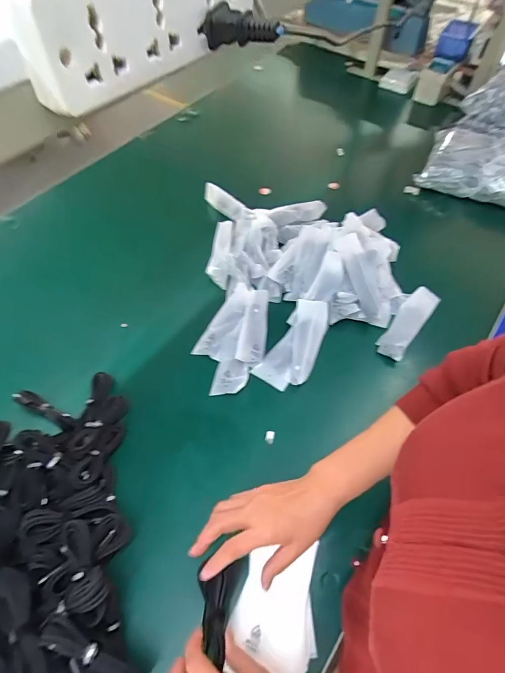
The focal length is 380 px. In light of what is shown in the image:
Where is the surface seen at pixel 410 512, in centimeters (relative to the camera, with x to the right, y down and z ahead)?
(10.4, 11.6, 23.9)

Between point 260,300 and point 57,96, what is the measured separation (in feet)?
1.695

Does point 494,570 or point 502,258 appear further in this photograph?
point 502,258

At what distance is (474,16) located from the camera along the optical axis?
126.3cm

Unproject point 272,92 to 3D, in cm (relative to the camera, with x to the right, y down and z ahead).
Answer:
(5.8, -70.4, 116.8)

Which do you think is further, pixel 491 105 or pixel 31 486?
pixel 491 105

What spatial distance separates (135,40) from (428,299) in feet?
2.075

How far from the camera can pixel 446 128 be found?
3.711ft

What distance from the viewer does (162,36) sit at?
241 mm

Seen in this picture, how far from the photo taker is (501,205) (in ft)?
3.127

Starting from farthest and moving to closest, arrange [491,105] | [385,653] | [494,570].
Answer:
[491,105]
[385,653]
[494,570]

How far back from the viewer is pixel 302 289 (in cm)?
72.4

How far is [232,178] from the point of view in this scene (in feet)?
4.838

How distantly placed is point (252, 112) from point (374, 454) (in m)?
1.173

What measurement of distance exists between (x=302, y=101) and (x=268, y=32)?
1.134m

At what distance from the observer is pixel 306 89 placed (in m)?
1.195

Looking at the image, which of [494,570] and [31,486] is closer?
[494,570]

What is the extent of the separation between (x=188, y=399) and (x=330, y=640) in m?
0.381

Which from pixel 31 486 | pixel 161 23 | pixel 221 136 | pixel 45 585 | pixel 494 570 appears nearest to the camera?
pixel 494 570

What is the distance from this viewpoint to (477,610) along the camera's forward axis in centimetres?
17.1

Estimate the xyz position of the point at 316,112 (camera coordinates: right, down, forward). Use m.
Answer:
(0.207, -0.719, 1.290)

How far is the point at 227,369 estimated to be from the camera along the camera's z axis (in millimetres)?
623

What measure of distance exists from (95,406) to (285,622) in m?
0.405
